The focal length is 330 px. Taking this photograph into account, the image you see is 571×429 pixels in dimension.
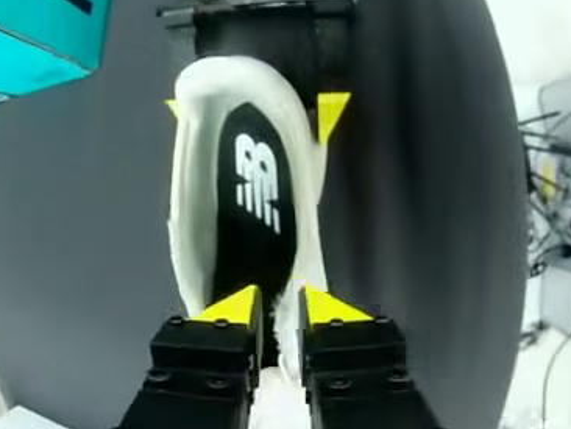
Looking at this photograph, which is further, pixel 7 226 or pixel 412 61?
pixel 7 226

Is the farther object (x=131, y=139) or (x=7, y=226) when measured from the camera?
(x=7, y=226)

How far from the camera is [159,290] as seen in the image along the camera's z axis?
0.267 metres

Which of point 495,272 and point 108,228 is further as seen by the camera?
point 108,228

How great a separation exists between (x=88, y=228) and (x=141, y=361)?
0.451 feet

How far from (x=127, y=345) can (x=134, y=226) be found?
12.3 centimetres

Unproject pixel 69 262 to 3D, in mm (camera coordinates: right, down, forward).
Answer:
(-214, 57, 278)

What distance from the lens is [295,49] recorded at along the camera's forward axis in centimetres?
22.9

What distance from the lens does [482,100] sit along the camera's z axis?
0.728 feet

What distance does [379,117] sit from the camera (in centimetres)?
23.2

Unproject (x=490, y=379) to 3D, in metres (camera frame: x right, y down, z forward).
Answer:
(0.196, 0.170, 0.246)

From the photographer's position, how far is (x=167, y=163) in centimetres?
25.4

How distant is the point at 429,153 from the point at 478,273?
109 mm

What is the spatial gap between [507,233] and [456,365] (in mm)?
126

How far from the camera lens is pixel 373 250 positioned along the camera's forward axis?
243mm

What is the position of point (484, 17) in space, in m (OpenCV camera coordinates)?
(0.178, -0.164, 0.212)

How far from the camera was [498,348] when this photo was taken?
242mm

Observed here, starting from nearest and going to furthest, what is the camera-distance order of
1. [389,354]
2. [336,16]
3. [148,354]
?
[389,354] → [336,16] → [148,354]

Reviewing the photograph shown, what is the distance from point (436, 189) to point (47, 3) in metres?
0.341

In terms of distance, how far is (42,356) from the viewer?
0.990 ft

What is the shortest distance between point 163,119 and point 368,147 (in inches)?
6.57

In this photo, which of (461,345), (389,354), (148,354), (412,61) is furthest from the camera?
(148,354)

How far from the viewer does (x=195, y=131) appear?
168 mm
